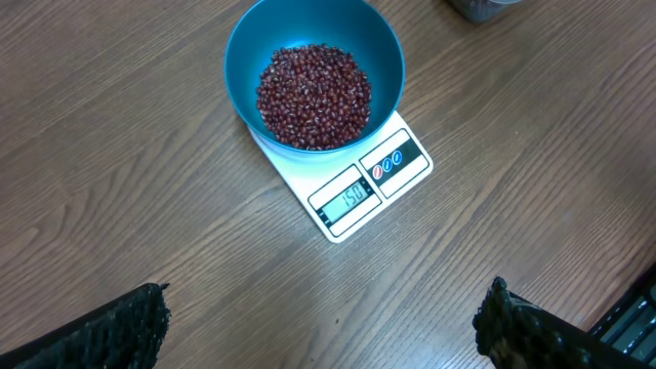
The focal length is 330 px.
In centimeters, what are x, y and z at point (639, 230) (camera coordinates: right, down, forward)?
(38.4, 5.5, 40.9)

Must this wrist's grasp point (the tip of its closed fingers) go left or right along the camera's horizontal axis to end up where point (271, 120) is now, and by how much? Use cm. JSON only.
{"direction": "left", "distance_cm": 6.0}

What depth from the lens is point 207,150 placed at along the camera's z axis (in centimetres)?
39.0

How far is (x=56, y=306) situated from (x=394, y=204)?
1.265ft

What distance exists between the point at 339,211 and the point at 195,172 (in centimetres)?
17.3

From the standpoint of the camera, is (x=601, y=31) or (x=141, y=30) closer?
(x=141, y=30)

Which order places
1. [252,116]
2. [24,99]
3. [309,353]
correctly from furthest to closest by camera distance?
[24,99] → [309,353] → [252,116]

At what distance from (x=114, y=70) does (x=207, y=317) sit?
31.3 centimetres

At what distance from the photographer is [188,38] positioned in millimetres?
412

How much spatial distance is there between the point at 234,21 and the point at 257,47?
11.1 centimetres

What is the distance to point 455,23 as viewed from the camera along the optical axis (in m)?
0.440

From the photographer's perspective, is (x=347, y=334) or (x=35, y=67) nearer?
(x=347, y=334)

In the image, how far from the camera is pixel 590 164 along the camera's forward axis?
16.51 inches

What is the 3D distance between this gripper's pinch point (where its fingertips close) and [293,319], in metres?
0.296

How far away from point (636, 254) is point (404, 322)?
0.300 meters

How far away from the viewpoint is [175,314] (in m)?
0.358

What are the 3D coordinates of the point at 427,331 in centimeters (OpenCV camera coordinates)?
(11.1, 16.4, 37.3)

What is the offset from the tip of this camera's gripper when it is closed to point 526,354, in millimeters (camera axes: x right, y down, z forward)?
(48, 6, -17)

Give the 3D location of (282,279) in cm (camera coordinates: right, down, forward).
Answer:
(-5.2, 10.5, 37.2)

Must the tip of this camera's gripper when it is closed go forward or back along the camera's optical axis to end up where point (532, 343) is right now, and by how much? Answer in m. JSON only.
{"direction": "back", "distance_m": 0.019}

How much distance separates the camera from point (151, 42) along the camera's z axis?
408 mm

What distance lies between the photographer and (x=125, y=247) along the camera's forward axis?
1.202ft

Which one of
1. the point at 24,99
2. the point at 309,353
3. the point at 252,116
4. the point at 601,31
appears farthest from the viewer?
the point at 601,31

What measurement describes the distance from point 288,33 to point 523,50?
12.36 inches

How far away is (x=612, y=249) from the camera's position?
0.403 metres

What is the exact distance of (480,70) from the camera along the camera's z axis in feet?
1.414

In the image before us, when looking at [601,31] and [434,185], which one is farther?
[601,31]
